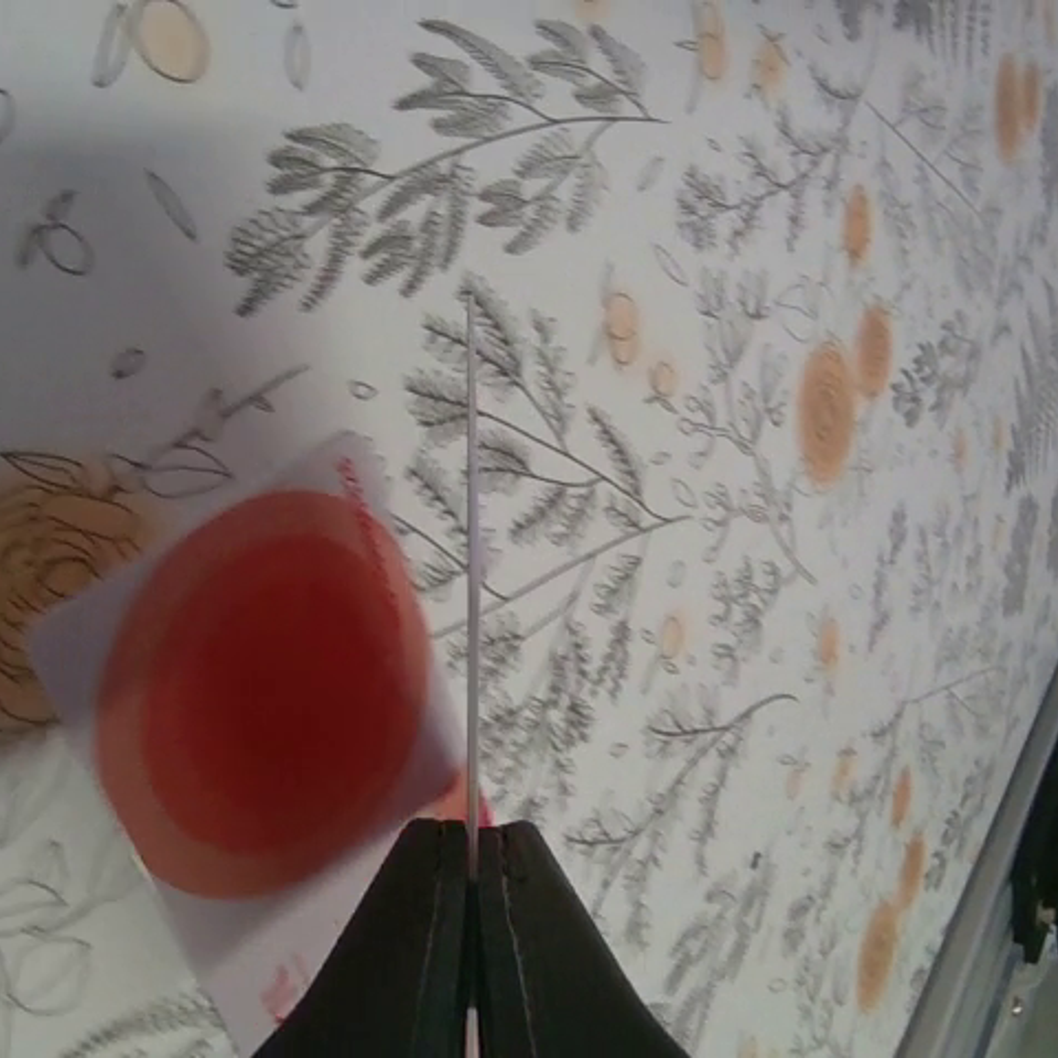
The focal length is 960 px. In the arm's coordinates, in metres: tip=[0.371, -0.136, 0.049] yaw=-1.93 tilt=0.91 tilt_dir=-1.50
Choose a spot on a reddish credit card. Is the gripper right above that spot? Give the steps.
Reddish credit card: pixel (261, 715)
Spot straight below the gripper: (231, 777)
Offset right in the image ≈ 0.006 m
Offset up in the image ≈ 0.007 m
Image right, in the arm's axes = (cos(yaw), sin(yaw)) = (cos(-1.93), sin(-1.93)) = (-0.352, -0.936)
Image up, in the arm's axes = (-sin(yaw), cos(yaw)) = (0.936, -0.352)
Move = offset right * image right + offset up * image up = 0.006 * (-0.352, -0.936) + 0.007 * (0.936, -0.352) = (0.004, -0.008) m
Goal = tip + move = (0.371, -0.136) + (0.004, -0.008) = (0.375, -0.144) m
Distance to move = sqrt(0.004^2 + (-0.008)^2) = 0.009 m
Lined up (within 0.02 m)? 0.009 < 0.02, so yes
